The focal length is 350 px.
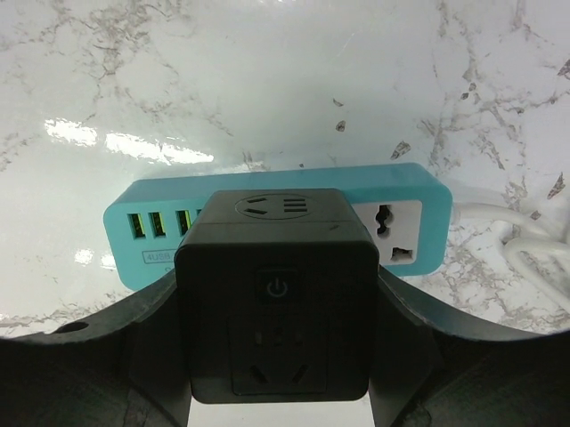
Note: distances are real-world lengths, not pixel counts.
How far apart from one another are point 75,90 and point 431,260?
0.188 metres

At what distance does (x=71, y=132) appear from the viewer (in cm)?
16.9

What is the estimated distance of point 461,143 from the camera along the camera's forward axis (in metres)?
0.177

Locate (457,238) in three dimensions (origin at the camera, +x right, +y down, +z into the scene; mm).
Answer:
(100, 14, 199)

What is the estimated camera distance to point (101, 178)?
0.589 feet

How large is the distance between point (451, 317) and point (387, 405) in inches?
1.47

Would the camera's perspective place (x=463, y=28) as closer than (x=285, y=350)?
No

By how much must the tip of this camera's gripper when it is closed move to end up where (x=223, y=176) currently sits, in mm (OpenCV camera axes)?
(-28, -40, 28)

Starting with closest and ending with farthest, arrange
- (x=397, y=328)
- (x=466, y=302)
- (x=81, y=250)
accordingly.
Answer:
(x=397, y=328)
(x=81, y=250)
(x=466, y=302)

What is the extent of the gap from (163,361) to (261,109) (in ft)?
0.387

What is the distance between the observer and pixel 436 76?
16.3cm

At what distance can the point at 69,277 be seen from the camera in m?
0.203

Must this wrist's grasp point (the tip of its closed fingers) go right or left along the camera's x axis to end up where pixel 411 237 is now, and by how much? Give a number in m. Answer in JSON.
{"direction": "right", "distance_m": 0.062}

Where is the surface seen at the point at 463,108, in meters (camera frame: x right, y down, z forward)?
(0.088, -0.052, 0.169)

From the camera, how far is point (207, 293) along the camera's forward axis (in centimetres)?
10.4

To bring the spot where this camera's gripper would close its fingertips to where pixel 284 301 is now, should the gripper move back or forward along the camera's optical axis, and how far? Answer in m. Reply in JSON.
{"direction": "back", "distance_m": 0.044}

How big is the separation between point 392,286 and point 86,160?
15.8cm

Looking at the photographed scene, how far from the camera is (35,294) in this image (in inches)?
8.18

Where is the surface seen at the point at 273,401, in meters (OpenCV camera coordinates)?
(-0.003, 0.063, 0.117)

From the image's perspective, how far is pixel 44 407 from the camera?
0.175 ft

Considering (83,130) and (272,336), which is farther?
(83,130)

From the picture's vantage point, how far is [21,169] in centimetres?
17.7

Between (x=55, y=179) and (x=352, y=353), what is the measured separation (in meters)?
0.168

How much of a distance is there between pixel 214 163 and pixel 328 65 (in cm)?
7.3

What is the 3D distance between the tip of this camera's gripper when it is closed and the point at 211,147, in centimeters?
6.9

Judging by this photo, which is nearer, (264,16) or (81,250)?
(264,16)

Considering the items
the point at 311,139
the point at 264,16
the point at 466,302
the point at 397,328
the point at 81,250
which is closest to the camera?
the point at 397,328
